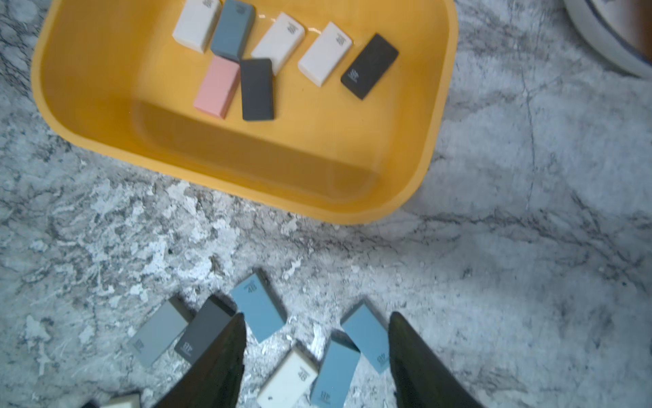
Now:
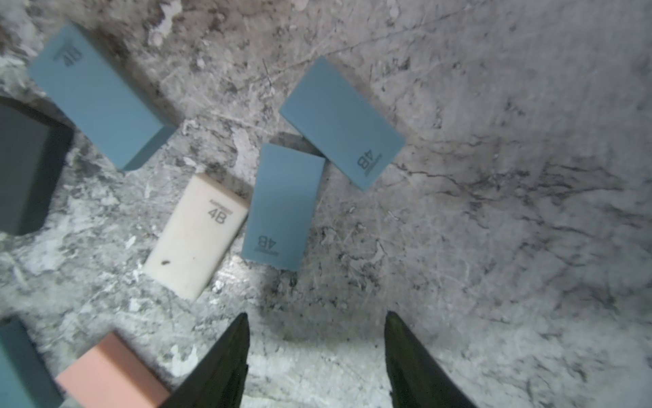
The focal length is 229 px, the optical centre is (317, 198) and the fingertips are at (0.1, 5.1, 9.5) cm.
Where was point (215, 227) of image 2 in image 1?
[299, 382]
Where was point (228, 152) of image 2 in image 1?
[309, 335]
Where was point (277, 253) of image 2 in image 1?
[329, 403]
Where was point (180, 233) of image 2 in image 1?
[280, 383]
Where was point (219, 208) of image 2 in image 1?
[303, 372]
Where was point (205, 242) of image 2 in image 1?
[293, 390]
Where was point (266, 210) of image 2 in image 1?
[327, 378]
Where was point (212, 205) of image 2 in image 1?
[300, 369]
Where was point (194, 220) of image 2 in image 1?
[289, 377]
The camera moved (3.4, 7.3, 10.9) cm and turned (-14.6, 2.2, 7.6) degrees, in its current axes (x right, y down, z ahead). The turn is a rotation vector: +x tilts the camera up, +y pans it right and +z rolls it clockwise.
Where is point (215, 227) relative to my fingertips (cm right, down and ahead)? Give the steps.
Match in image 1: (299, 382)
Lens distortion: small
Corrected for the turn = (299, 382) rotated by (14.6, -2.2, -7.6) degrees = (311, 302)
Parallax in x = 311 - 215 = 96 px
Pixels from centre = 311 - 317 = -6 px
Depth = (focal length * move right - pixels from centre * move ahead) / parallax = (229 * 3.4 - (-6) * 10.9) / 96 = (778.6 - (-65.4)) / 96 = 844 / 96 = 8.8 cm
Right of the camera = (x - centre x) * depth / focal length = (215 - 317) * 8.8 / 229 = -3.9 cm
Down from the camera = (y - centre y) * depth / focal length = (227 - 198) * 8.8 / 229 = 1.1 cm
From the fingertips = (right, down, depth) - fingertips = (-3.9, 1.1, 8.8) - (0.1, 5.1, 9.5) = (-4.0, -4.0, -0.7) cm
Between the fingers? no
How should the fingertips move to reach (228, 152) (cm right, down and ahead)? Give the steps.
Match in image 1: (309, 335)
Lens distortion: small, but non-square pixels can throw off triangulation
Estimated depth: about 9.7 cm
Right of the camera: about -3.8 cm
Down from the camera: about -1.8 cm
From the fingertips = (right, down, depth) - fingertips = (-3.8, -1.8, 9.7) - (0.1, 5.1, 9.5) = (-3.9, -6.9, 0.2) cm
Between the fingers? no
